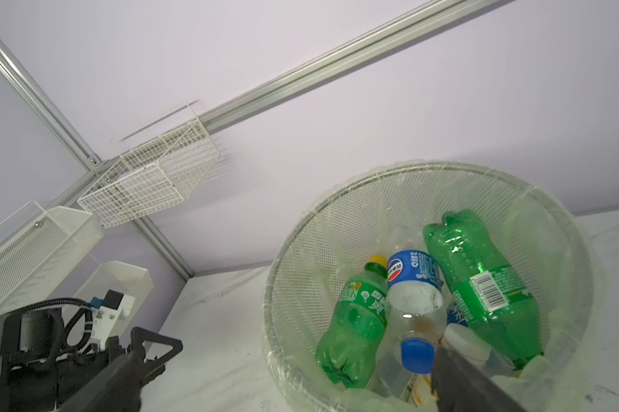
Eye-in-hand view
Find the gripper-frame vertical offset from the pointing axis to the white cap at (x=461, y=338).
down: 16.4 centimeters
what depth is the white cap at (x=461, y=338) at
approx. 30.0 centimeters
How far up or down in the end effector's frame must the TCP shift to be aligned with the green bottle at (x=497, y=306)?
down: 12.1 centimeters
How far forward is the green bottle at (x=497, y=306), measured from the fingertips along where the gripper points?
approx. 14.5 centimeters
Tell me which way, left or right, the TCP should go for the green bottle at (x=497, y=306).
right
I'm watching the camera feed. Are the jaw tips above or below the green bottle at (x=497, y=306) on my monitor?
below
